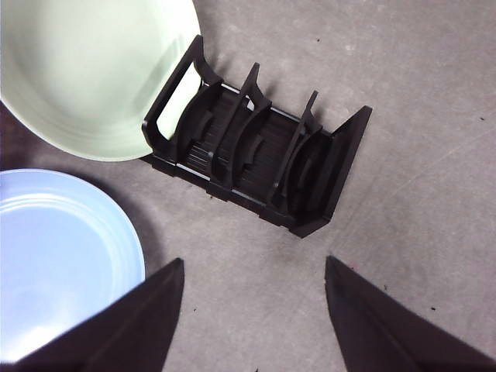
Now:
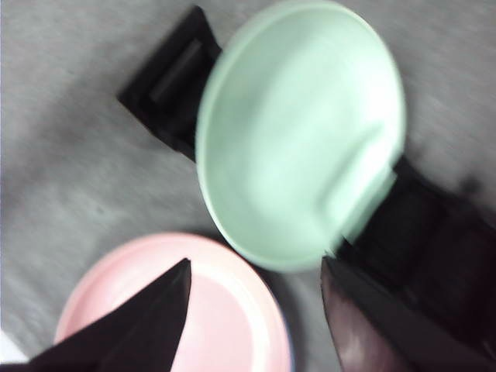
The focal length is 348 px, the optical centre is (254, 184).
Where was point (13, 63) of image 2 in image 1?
out of view
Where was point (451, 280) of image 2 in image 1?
[259, 162]
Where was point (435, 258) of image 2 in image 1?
[245, 147]
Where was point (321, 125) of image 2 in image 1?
[125, 30]
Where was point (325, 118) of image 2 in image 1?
[129, 23]
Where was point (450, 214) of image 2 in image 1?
[253, 111]
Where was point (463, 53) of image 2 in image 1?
out of view
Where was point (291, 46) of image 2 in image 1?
out of view
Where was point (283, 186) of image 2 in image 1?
[92, 85]
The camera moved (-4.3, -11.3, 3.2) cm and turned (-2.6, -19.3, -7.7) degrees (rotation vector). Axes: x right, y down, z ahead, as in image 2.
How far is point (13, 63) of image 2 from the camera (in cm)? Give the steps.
Same point in image 1: out of view, so can't triangulate
Depth by eye ~ 44.1 cm
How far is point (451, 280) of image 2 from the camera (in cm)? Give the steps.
Same point in image 1: (259, 162)
Lens distortion: small
Without the rotation = (259, 162) rotated by (2.6, 19.3, 7.7) degrees = (386, 153)
Disparity in y = 153 - 280 = -127 px
Pixels from centre = 153 - 184 = -31 px
Depth = (focal length * move down - pixels from centre * move ahead) / disparity = (348 * (-11.3) - (-31) * 3.2) / (-127) = (-3932.4 - (-99.2)) / (-127) = -3833.2 / (-127) = 30.2 cm
